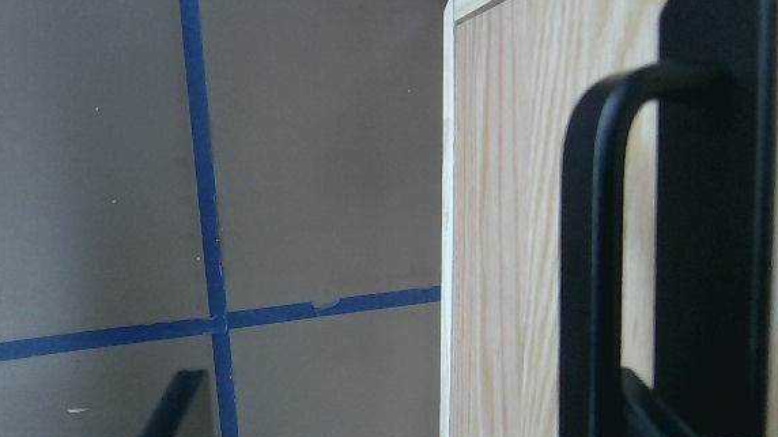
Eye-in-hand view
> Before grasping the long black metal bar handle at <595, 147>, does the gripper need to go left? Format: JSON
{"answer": false}
